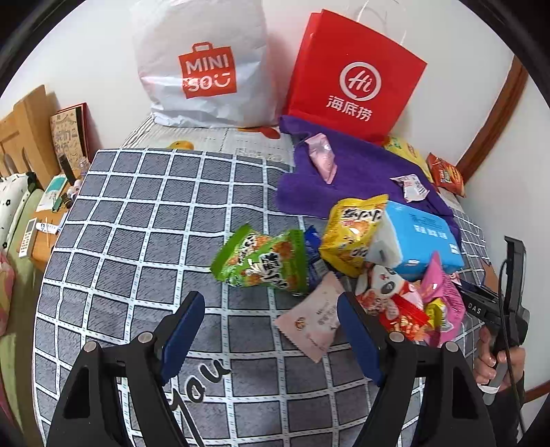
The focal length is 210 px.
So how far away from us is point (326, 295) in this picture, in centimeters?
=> ~18.2 centimeters
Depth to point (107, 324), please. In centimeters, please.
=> ~12.9 centimeters
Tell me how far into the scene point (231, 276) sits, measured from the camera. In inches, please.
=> ~6.7 inches
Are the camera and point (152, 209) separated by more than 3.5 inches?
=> yes
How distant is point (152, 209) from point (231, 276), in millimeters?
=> ~127 millimeters
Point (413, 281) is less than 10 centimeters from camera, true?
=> no
